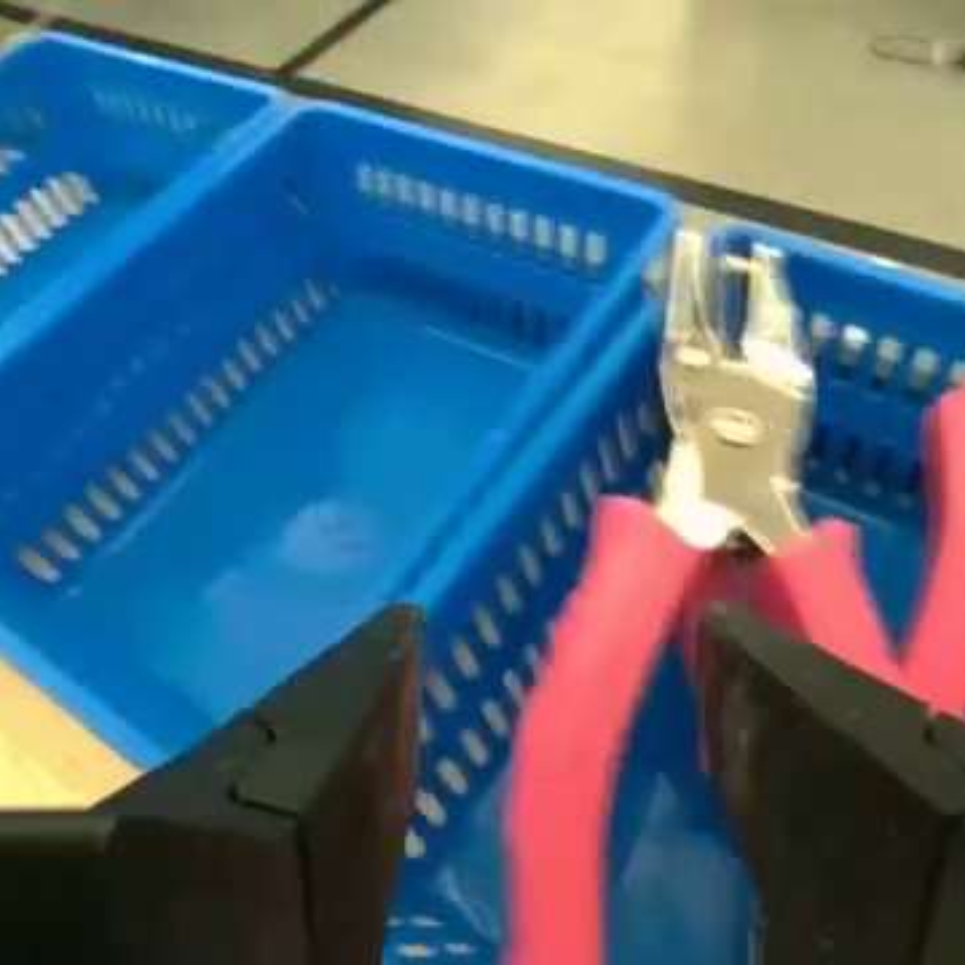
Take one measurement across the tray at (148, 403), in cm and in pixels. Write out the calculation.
True span ≈ 14.8 cm
Edge pixels: (1, 653), (549, 164)
Span in pixels = √((549 - 1)² + (653 - 164)²) = 734 px
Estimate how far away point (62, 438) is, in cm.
20.0
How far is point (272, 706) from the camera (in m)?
0.075
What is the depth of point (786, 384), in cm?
15.2
